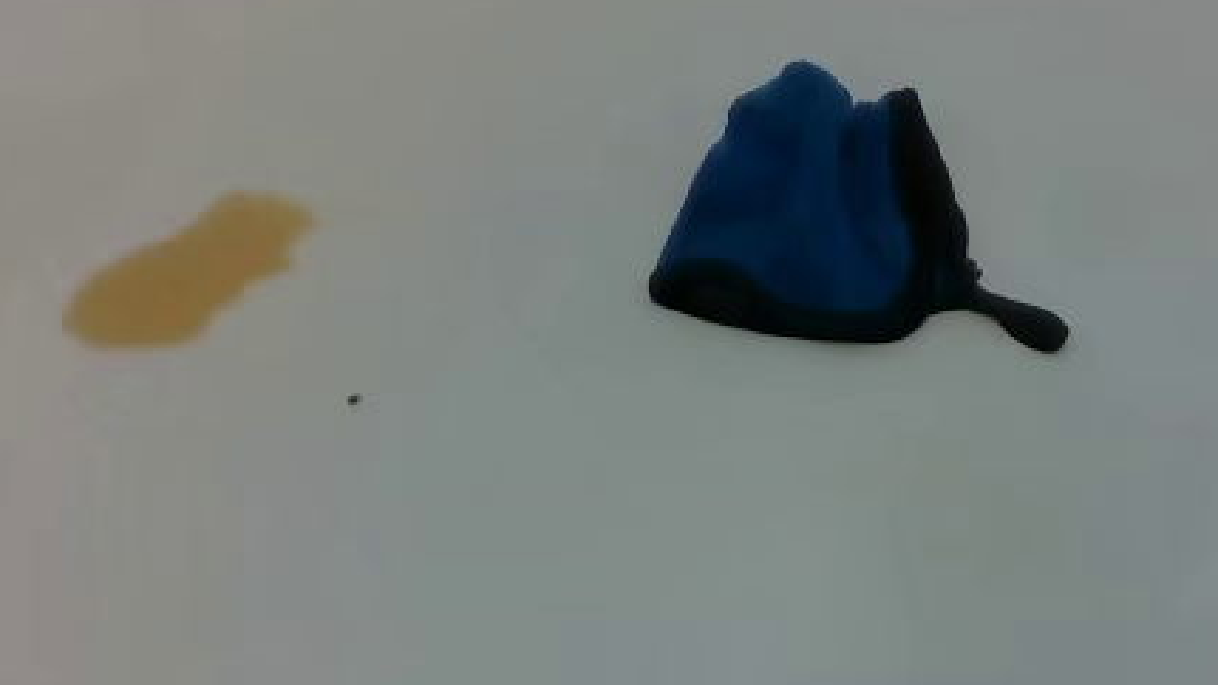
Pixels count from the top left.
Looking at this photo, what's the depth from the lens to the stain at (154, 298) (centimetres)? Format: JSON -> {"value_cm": 62.4}
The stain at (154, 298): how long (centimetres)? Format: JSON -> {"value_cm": 9.3}
